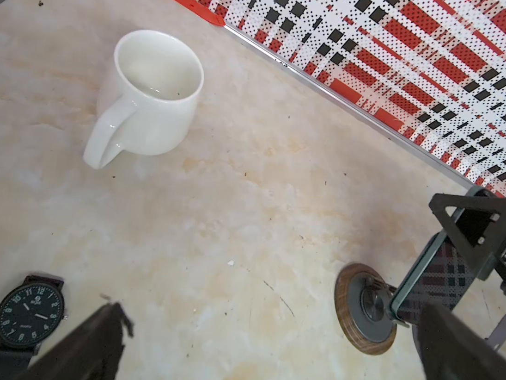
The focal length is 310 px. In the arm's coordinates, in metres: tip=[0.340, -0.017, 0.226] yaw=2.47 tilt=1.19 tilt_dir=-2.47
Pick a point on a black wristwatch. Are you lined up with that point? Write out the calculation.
Black wristwatch: pixel (28, 315)
Going straight down, the gripper lands at: (131, 370)
Gap right in the picture ≈ -0.080 m
Gap up in the picture ≈ 0.026 m
Picture right, in the arm's axes = (cos(yaw), sin(yaw)) = (cos(2.47), sin(2.47)) = (-0.783, 0.622)
Picture up, in the arm's axes = (-sin(yaw), cos(yaw)) = (-0.622, -0.783)
Move = gap right × picture right + gap up × picture up = -0.080 × (-0.783, 0.622) + 0.026 × (-0.622, -0.783) = (0.046, -0.070) m
New position = tip + move = (0.340, -0.017) + (0.046, -0.070) = (0.386, -0.087) m
Distance to move = √(0.046² + (-0.070)²) = 0.084 m
Lined up (within 0.02 m)? 0.084 ≥ 0.02, so no
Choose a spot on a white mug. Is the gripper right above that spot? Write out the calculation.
White mug: pixel (136, 128)
Going straight down, the gripper lands at: (131, 370)
Gap right in the picture ≈ -0.049 m
Gap up in the picture ≈ 0.166 m
Picture right, in the arm's axes = (cos(yaw), sin(yaw)) = (cos(2.47), sin(2.47)) = (-0.783, 0.622)
Picture up, in the arm's axes = (-sin(yaw), cos(yaw)) = (-0.622, -0.783)
Move = gap right × picture right + gap up × picture up = -0.049 × (-0.783, 0.622) + 0.166 × (-0.622, -0.783) = (-0.065, -0.160) m
New position = tip + move = (0.340, -0.017) + (-0.065, -0.160) = (0.275, -0.177) m
Distance to move = √((-0.065)² + (-0.160)²) = 0.173 m
Lined up (within 0.02 m)? 0.173 ≥ 0.02, so no
